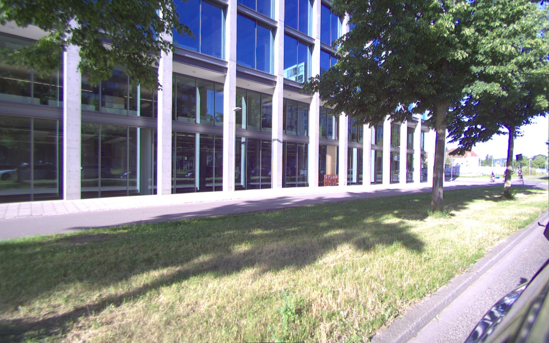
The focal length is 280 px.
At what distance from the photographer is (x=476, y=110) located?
50.7 ft

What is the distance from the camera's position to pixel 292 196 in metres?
13.9

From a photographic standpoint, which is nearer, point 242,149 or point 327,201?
point 327,201

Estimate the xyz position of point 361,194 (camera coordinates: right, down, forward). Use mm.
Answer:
(5096, 1409, 15926)

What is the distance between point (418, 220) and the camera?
782cm

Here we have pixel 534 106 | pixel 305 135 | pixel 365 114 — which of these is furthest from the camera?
pixel 305 135

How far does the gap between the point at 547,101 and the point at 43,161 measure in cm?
2276

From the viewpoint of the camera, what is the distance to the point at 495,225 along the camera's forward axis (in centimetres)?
678

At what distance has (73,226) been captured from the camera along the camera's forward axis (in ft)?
23.1

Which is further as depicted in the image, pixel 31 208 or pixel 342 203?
pixel 342 203

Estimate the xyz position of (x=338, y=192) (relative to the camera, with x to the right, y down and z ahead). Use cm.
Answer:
(388, 136, 1639)

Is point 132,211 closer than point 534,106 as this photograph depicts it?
Yes

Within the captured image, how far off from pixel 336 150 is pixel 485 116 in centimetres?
1452

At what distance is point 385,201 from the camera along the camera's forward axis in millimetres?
12569

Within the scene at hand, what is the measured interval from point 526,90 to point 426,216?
38.9 feet

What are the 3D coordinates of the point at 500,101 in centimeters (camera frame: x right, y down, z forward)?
(1106, -310, 1368)

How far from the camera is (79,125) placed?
11556 mm

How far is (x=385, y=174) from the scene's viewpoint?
1128 inches

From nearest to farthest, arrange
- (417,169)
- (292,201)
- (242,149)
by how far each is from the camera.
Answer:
(292,201) < (242,149) < (417,169)

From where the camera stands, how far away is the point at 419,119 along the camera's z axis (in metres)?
33.3

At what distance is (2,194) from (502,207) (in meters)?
20.8

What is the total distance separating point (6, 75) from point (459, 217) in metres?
10.2

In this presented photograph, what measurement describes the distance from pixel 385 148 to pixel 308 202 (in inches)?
775
